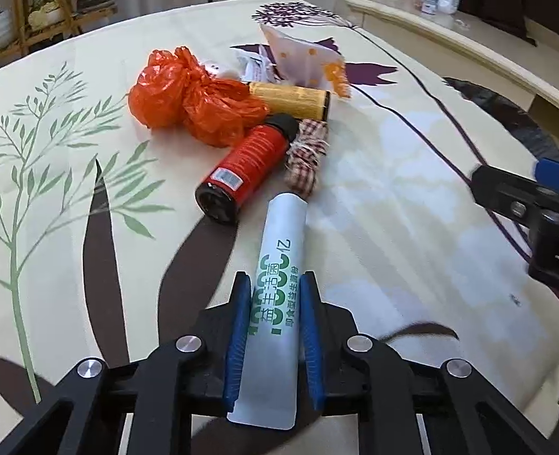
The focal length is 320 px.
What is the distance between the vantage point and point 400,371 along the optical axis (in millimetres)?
69

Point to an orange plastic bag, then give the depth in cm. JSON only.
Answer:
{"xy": [191, 100], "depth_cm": 16.4}

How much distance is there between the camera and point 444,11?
0.824 m

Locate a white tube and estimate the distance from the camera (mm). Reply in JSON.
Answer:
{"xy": [283, 242], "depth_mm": 128}

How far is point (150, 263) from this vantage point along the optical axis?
137 mm

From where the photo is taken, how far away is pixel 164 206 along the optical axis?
15.7 centimetres

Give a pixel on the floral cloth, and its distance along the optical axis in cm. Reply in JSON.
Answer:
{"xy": [39, 231], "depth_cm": 14.1}

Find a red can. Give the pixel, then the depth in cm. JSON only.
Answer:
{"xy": [246, 168], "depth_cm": 14.5}

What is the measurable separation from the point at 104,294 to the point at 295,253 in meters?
0.085

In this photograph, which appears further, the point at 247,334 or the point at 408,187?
the point at 408,187

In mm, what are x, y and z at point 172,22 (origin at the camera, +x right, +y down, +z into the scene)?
(-131, -248, 323)

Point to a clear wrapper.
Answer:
(302, 58)

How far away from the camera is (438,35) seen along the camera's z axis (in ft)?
2.382

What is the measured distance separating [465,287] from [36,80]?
41.2 centimetres

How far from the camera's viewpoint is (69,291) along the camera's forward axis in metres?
0.125

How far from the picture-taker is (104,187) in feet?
0.532

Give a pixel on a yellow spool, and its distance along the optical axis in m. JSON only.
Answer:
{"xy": [288, 100], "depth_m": 0.183}

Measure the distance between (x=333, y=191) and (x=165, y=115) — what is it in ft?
0.334

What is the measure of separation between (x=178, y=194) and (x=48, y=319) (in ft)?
0.301

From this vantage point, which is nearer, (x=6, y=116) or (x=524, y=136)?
(x=6, y=116)

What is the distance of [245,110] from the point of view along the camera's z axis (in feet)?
0.553

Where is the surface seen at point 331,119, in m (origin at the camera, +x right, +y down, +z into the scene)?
(0.035, -0.070, 0.204)

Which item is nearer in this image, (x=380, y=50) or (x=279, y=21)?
(x=380, y=50)
